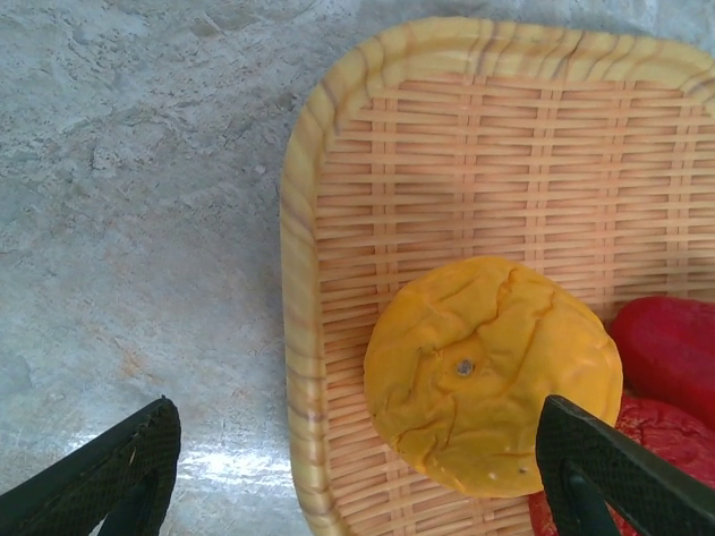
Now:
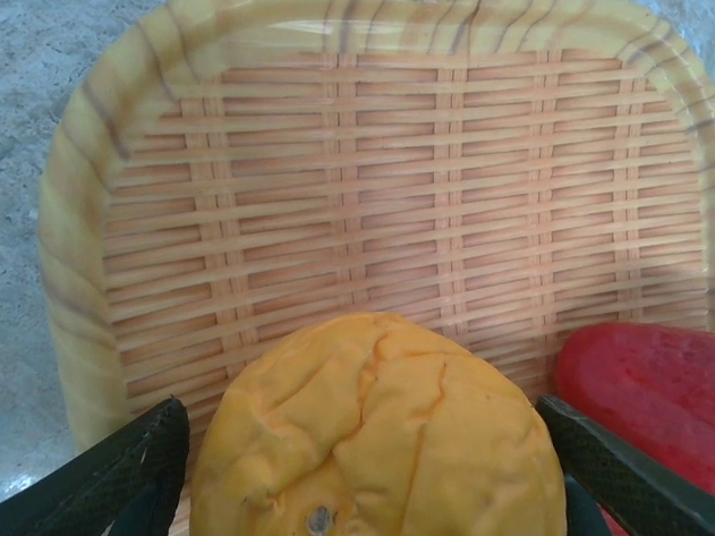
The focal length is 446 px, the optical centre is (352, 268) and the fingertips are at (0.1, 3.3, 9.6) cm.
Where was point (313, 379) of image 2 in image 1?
[467, 287]
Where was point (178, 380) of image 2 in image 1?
[348, 287]
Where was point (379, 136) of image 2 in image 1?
[493, 135]
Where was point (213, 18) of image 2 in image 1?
[404, 47]
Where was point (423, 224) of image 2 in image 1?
[517, 204]
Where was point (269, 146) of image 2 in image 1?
[420, 135]
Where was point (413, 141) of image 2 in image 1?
[517, 140]
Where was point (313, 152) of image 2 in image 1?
[448, 142]
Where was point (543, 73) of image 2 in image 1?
[619, 97]
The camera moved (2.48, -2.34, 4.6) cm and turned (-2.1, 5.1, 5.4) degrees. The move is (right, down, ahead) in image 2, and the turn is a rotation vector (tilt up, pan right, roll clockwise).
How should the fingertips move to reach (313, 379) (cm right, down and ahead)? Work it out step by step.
Same point in image 1: (467, 287)
Lens distortion: small
With the camera's turn undone = (467, 287) rotated by (2.1, -5.1, -5.4) degrees = (426, 262)
Shift in y = 262 - 379 = -117 px
Pixels from centre = 262 - 268 = -6 px
Depth = (focal length × move down - pixels from centre × move ahead) / shift = (446 × (-2.34) - (-6) × 4.6) / (-117) = (-1043.64 - (-27.6)) / (-117) = -1016.04 / (-117) = 8.7 cm
Right of the camera = (x - centre x) × depth / focal length = (313 - 352) × 8.7 / 446 = -0.8 cm
Down from the camera = (y - centre y) × depth / focal length = (379 - 268) × 8.7 / 446 = 2.2 cm
From the fingertips = (right, down, depth) - fingertips = (-0.8, 2.2, 8.7) - (0.1, 3.3, 9.6) = (-0.9, -1.1, -0.9) cm
Between the fingers? maybe
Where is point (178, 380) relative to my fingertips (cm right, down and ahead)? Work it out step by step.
Same point in image 1: (348, 287)
Lens distortion: small
With the camera's turn undone = (348, 287) rotated by (2.1, -5.1, -5.4) degrees = (309, 273)
Shift in x = 309 - 178 = 131 px
Pixels from centre = 309 - 352 = -43 px
Depth = (focal length × move right - pixels from centre × move ahead) / shift = (446 × 2.48 - (-43) × 4.6) / 131 = (1106.08 - (-197.8)) / 131 = 1303.88 / 131 = 10.0 cm
Right of the camera = (x - centre x) × depth / focal length = (178 - 352) × 10.0 / 446 = -3.9 cm
Down from the camera = (y - centre y) × depth / focal length = (380 - 268) × 10.0 / 446 = 2.5 cm
From the fingertips = (right, down, depth) - fingertips = (-3.9, 2.5, 10.0) - (0.1, 3.3, 9.6) = (-4.0, -0.8, 0.4) cm
Between the fingers? maybe
